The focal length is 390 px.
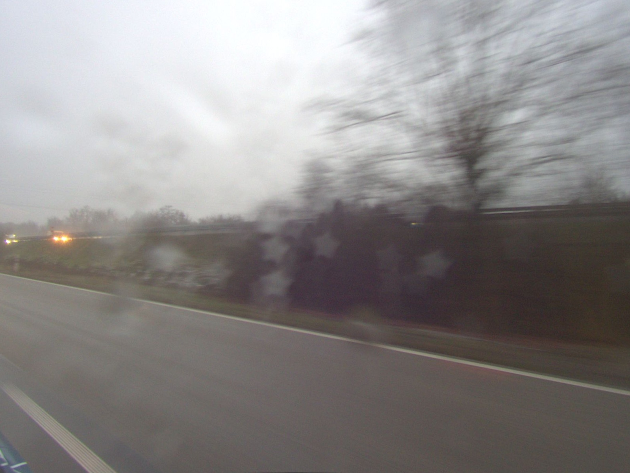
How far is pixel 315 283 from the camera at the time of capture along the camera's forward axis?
12564 millimetres

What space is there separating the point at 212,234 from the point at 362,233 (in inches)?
821

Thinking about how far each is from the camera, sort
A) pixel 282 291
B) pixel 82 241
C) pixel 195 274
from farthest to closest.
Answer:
pixel 82 241 > pixel 195 274 > pixel 282 291

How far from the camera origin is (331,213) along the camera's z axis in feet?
44.4

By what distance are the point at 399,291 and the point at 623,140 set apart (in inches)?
235

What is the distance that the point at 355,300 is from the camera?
11665 millimetres

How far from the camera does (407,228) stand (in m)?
12.0

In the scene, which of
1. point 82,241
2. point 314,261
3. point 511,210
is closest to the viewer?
point 511,210

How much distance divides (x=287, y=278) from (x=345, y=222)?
3.14m

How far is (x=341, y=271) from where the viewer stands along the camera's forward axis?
12.3 m

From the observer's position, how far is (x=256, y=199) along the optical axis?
15.1 m

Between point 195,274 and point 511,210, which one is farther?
point 195,274

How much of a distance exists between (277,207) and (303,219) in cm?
147

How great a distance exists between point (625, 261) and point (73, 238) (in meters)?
55.7

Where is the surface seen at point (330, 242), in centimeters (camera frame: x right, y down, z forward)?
(52, 18, 1292)

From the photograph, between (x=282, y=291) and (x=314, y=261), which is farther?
(x=282, y=291)

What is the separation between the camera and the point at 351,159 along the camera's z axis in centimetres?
1580

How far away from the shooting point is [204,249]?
28.7 m

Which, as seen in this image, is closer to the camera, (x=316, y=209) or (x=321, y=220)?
(x=321, y=220)

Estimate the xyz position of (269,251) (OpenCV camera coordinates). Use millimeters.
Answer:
(-1620, 520, 13860)

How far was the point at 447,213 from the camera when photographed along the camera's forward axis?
1122 cm

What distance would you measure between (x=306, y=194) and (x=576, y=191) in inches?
397

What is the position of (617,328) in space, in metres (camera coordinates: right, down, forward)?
(6.53, 1.92, 8.79)
